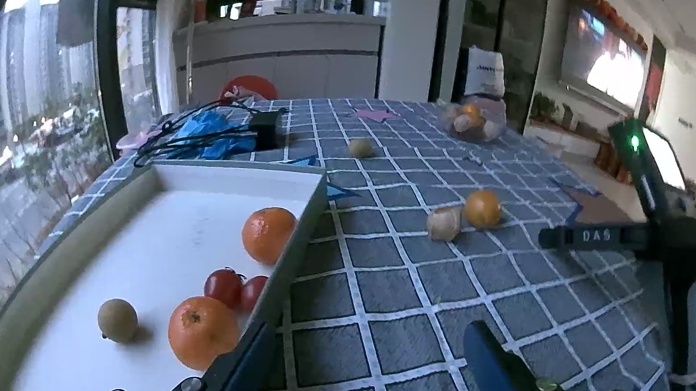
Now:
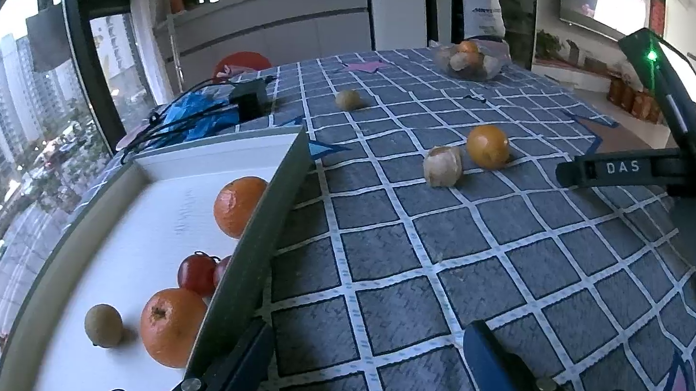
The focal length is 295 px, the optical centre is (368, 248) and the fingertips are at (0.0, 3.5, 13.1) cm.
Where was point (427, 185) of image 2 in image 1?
[428, 237]
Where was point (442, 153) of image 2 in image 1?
[445, 212]
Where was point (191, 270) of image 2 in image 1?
[219, 283]
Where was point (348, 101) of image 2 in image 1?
[360, 150]
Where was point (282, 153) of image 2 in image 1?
[309, 191]
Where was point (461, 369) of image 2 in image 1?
[453, 390]
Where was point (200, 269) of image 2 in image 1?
[227, 284]
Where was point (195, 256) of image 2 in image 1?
[224, 271]
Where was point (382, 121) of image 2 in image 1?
[390, 173]
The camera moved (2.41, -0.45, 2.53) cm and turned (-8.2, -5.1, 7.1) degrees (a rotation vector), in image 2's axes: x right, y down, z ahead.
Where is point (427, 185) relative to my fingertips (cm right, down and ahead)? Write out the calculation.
Match in image 1: (428, 237)
Lens distortion: small
Corrected for the turn = (428, 237) rotated by (8.2, 5.1, -7.1) degrees = (453, 184)
Disparity in x = 453 - 427 = 26 px
Pixels from centre = 453 - 368 = 85 px
Depth = (focal length × move right - pixels from centre × move ahead) / disparity = (295 × 2.41 - 85 × 2.53) / 26 = (710.95 - 215.05) / 26 = 495.9 / 26 = 19.1 cm
Right of the camera = (x - centre x) × depth / focal length = (427 - 368) × 19.1 / 295 = 3.8 cm
Down from the camera = (y - centre y) × depth / focal length = (185 - 248) × 19.1 / 295 = -4.1 cm
From the fingertips = (right, down, depth) - fingertips = (3.8, -4.1, 19.1) - (0.0, 3.5, 13.1) = (3.8, -7.6, 6.0) cm
If I closed now, would that point be between the fingertips? no
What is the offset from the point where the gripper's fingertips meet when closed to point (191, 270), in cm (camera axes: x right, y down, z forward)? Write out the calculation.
Match in image 1: (219, 283)
Lens distortion: too large to triangulate
Depth by eye ≈ 13.2 cm
Right of the camera ≈ -9.1 cm
Down from the camera ≈ 1.1 cm
From the fingertips = (right, down, depth) - fingertips = (-9.1, 1.1, 13.2) - (0.0, 3.5, 13.1) = (-9.1, -2.4, 0.1) cm
If I closed now, would that point be between the fingertips? no
